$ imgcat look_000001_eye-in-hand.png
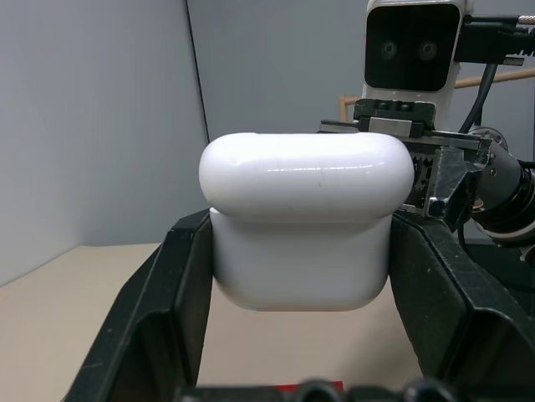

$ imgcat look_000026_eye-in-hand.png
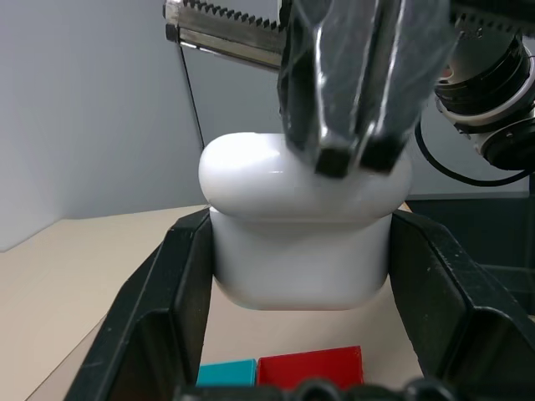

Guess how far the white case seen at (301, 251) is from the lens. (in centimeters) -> I'd say 8.3 cm.
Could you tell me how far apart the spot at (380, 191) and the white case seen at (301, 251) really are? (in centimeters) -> I get 2.5 cm.
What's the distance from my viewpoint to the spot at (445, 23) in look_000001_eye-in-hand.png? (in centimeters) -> I'd say 13.4 cm.
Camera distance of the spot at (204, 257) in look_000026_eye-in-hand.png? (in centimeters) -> About 8.2 cm.
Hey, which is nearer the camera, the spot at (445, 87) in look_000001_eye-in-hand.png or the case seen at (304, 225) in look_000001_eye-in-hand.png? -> That would be the case seen at (304, 225) in look_000001_eye-in-hand.png.
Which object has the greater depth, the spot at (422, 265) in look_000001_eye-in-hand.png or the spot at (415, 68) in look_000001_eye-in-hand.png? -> It would be the spot at (415, 68) in look_000001_eye-in-hand.png.
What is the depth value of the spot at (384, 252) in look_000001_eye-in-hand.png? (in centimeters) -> Around 8.7 cm.
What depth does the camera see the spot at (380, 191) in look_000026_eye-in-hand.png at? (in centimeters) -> I'd say 6.8 cm.
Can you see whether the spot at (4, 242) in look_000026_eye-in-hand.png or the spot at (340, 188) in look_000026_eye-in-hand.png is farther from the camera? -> Probably the spot at (4, 242) in look_000026_eye-in-hand.png.
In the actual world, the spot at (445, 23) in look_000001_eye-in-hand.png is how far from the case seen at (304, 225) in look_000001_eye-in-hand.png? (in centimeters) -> Approximately 11.4 cm.
